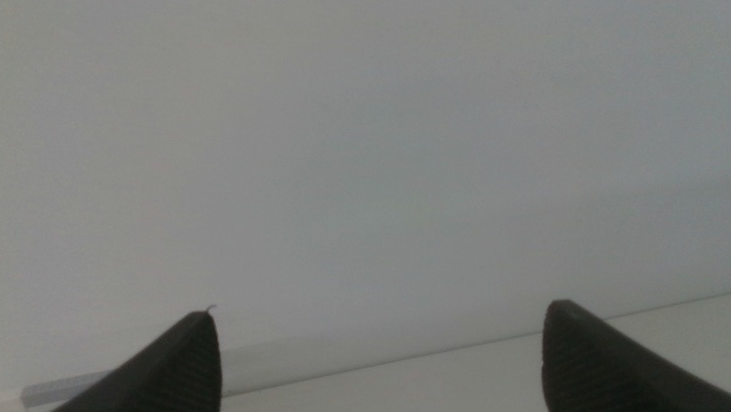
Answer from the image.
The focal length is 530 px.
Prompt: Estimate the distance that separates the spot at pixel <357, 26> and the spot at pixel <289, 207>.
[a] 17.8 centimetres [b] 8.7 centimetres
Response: [a] 17.8 centimetres

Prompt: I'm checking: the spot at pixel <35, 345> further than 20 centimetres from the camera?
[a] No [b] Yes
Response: [b] Yes

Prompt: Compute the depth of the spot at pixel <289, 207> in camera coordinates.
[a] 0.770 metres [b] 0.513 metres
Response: [b] 0.513 metres

